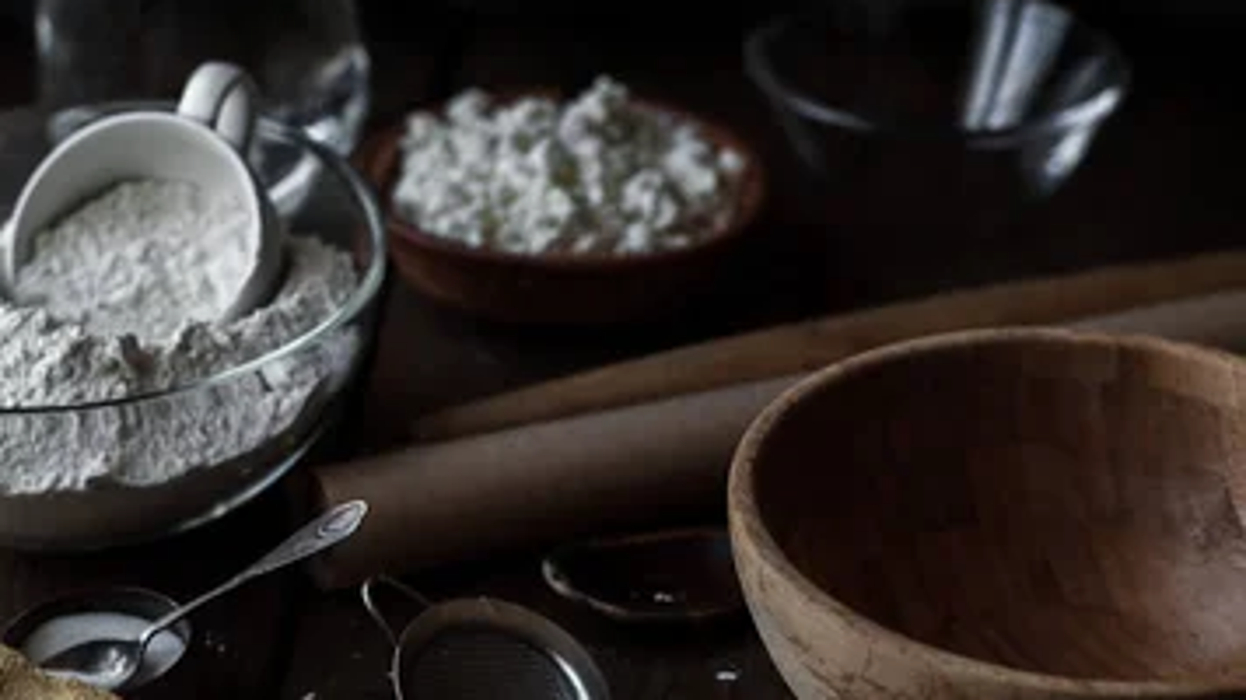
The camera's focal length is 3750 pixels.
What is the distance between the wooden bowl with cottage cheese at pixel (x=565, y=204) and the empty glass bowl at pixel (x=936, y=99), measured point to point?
0.25m or so.
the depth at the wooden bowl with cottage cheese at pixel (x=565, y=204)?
Roughly 1.37m.
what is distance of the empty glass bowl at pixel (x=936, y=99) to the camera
Somewhere near 1.55m.
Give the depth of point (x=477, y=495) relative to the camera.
Close to 1.23m.
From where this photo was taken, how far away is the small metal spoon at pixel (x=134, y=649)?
Roughly 1.19m.
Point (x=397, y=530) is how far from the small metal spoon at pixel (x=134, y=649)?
Around 0.10m, point to point.
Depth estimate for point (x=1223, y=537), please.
About 1.19m.
